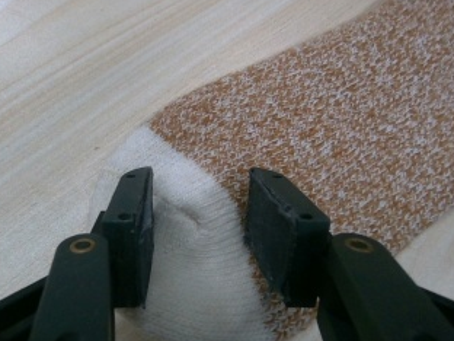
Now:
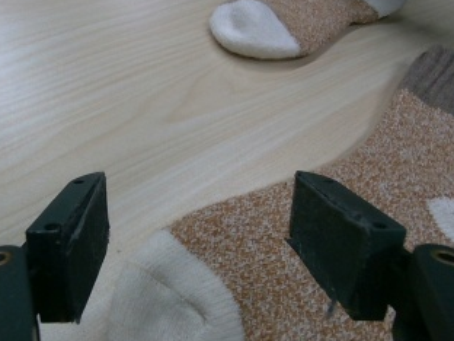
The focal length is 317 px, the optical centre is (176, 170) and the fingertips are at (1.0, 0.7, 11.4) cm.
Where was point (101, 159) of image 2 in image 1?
[63, 37]
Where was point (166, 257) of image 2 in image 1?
[148, 159]
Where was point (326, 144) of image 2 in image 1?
out of view
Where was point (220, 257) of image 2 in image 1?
[213, 152]
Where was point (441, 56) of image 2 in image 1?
out of view
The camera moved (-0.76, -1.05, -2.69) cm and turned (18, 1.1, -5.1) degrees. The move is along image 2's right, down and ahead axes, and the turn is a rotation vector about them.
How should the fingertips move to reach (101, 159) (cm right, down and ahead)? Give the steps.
In image 1: (63, 37)
Lens distortion: small
Without the rotation = (63, 37) rotated by (-18, -1.1, 5.1) degrees = (72, 134)
Parallax in x = 72 − 101 = -29 px
Pixels from centre = 72 − 176 = -104 px
Depth = (focal length × move right − pixels from centre × move ahead) / parallax = (317 × (-0.76) − (-104) × (-2.69)) / (-29) = (-240.92 − 279.76) / (-29) = -520.68 / (-29) = 18.0 cm
Right of the camera = (x − centre x) × depth / focal length = (101 − 176) × 18.0 / 317 = -4.3 cm
Down from the camera = (y − centre y) × depth / focal length = (159 − 170) × 18.0 / 317 = -0.6 cm
Offset = (right, down, depth) − fingertips = (-4.3, -0.6, 18.0) − (1.0, 0.7, 11.4) = (-5.3, -1.3, 6.6) cm
If I closed now, would that point be between the fingertips? no
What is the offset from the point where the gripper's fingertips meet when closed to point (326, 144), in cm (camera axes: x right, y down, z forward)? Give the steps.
In image 1: out of view, so can't triangulate
Depth ≈ 20.7 cm
Right of the camera = (x − centre x) × depth / focal length = (326 − 176) × 20.7 / 317 = 9.8 cm
Down from the camera = (y − centre y) × depth / focal length = (144 − 170) × 20.7 / 317 = -1.7 cm
Offset = (right, down, depth) − fingertips = (9.8, -1.7, 20.7) − (1.0, 0.7, 11.4) = (8.8, -2.4, 9.3) cm
If I closed now, would that point be between the fingertips? no
